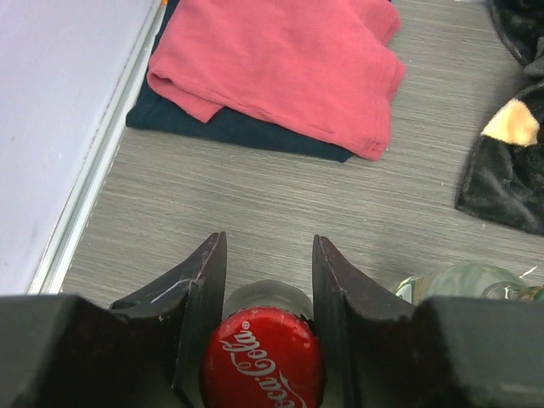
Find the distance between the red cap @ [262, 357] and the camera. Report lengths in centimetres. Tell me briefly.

It's roughly 8 centimeters from the lens.

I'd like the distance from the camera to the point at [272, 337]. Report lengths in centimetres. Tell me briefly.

Looks like 7 centimeters.

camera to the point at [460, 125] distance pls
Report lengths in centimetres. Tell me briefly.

Roughly 36 centimeters.

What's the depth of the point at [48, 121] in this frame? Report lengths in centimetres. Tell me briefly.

Roughly 32 centimeters from the viewpoint.

